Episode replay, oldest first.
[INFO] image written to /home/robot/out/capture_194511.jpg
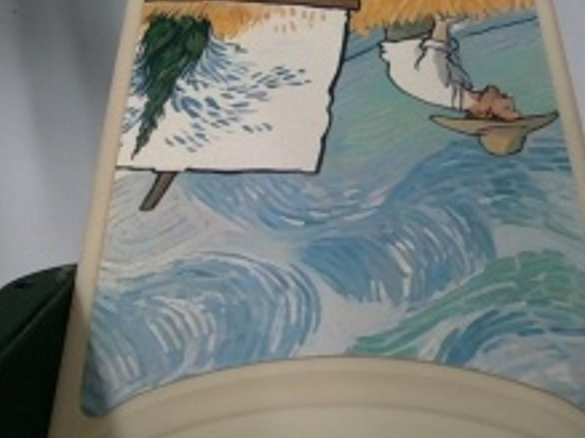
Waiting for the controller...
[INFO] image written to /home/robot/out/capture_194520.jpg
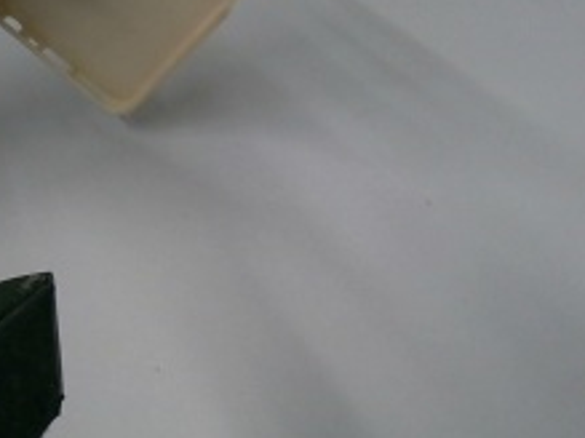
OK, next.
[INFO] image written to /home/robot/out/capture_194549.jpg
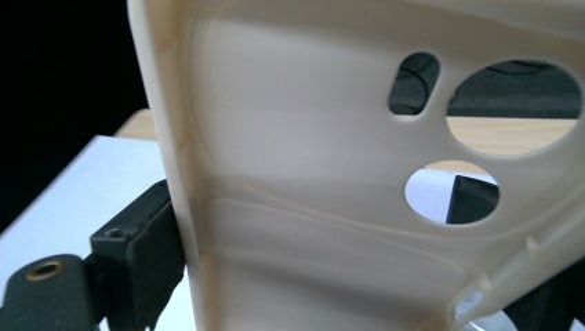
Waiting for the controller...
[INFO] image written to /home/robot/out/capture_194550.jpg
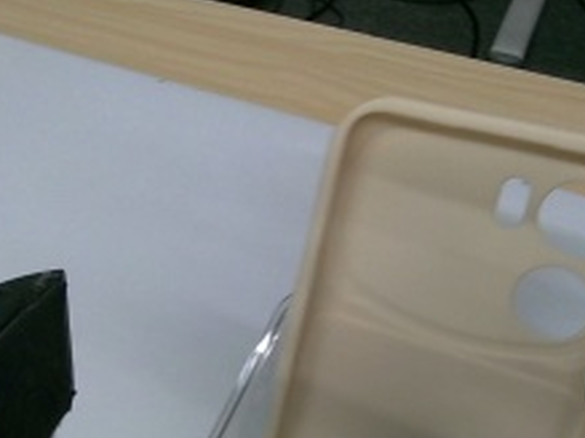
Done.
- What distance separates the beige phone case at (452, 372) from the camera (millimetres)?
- 159 millimeters
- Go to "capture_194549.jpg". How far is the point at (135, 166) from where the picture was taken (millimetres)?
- 471 millimeters
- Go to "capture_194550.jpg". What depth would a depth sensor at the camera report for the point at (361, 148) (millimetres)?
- 157 millimeters
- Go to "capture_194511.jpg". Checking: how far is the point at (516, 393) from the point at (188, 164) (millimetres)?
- 52 millimeters
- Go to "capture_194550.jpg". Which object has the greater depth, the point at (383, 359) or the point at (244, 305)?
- The point at (244, 305)
